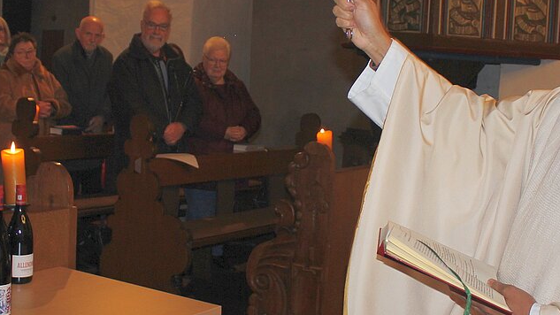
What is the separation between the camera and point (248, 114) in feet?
19.1

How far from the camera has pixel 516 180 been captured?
2202mm

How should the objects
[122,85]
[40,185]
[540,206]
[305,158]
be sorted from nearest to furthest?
[540,206]
[40,185]
[305,158]
[122,85]

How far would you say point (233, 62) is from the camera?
25.1ft

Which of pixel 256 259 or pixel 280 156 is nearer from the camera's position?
pixel 256 259

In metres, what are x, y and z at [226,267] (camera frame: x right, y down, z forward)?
(-0.38, 0.79, 6.15)

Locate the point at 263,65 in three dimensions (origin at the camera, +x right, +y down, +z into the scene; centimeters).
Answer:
(-22, -121, 1100)

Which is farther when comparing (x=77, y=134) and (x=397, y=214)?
(x=77, y=134)

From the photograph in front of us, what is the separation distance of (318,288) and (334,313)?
0.16m

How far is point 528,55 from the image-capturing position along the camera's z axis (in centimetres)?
449

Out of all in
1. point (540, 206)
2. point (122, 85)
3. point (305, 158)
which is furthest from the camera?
point (122, 85)

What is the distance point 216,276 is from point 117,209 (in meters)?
1.29

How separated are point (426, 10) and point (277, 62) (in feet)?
21.9

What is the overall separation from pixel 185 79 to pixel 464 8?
1.94 metres

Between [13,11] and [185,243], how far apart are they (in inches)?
429

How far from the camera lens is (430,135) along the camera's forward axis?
2.23 meters

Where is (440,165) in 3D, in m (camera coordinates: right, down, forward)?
(0.42, 0.02, 2.22)

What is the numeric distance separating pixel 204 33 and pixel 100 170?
1956 millimetres

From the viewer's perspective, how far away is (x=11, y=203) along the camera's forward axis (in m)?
2.76

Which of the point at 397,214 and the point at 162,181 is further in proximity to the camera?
the point at 162,181

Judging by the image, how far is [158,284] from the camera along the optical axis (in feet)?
15.5

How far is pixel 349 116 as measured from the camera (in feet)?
33.7

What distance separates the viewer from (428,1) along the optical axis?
426 cm
